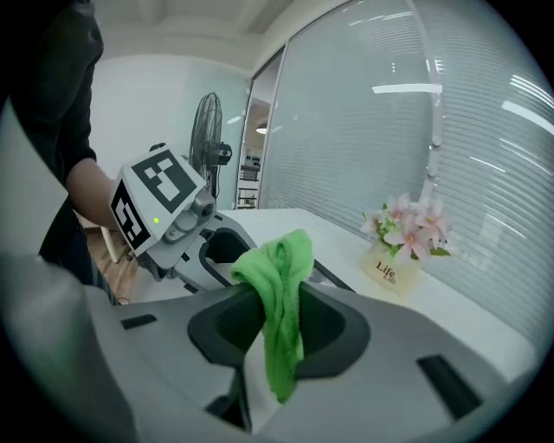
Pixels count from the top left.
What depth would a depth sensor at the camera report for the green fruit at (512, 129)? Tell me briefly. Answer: This photo doesn't show any green fruit.
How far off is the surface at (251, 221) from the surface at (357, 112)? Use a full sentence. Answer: distance from the surface at (357, 112) to the surface at (251, 221) is roughly 61.3 cm
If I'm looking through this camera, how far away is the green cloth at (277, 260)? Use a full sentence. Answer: The distance between the lens and the green cloth at (277, 260) is 10.5 cm.
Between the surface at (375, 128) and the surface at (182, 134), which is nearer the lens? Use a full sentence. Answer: Of the surface at (182, 134) and the surface at (375, 128), nearest the camera position is the surface at (375, 128).
